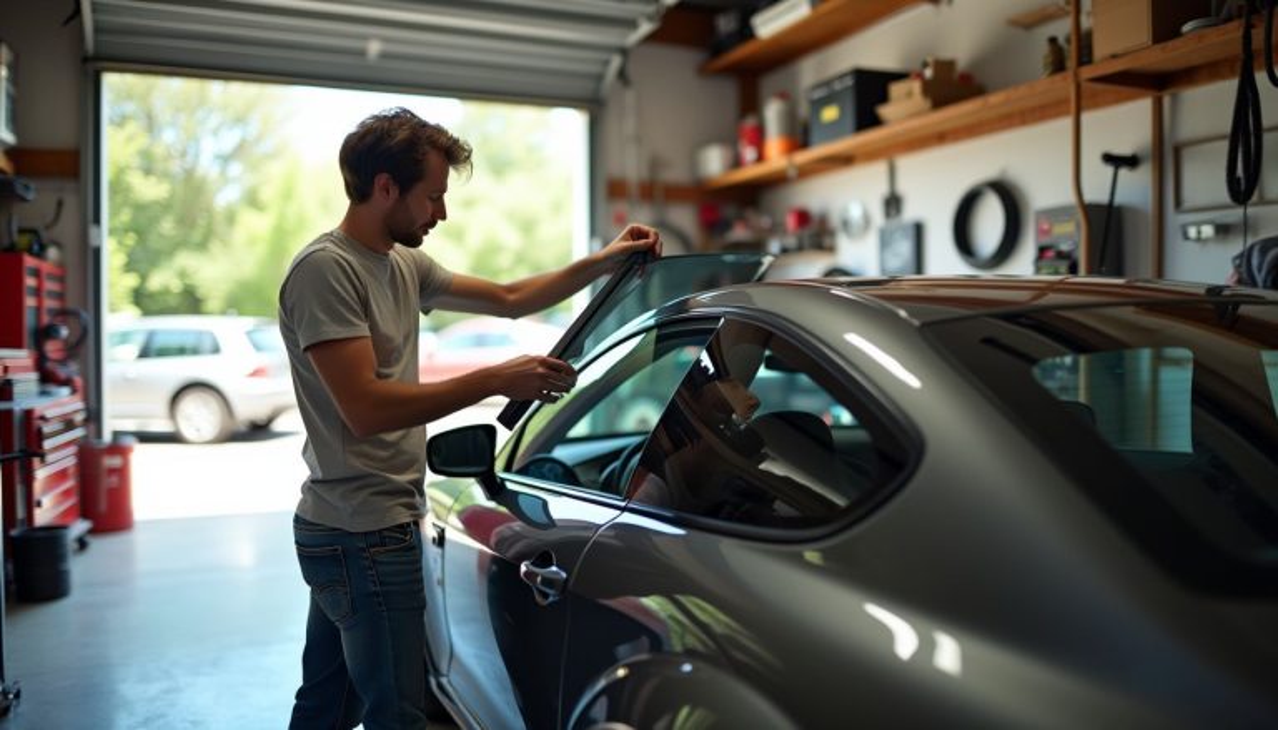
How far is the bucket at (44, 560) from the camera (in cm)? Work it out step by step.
Edges: (39, 527), (39, 603)
Actual size ≈ 33.0 cm
Size in pixels = 603 − 527 = 76 px
Focal length ≈ 960 px
Depth = focal length × actual size ÷ size in pixels = 960 × 33.0 ÷ 76 = 416.8 cm
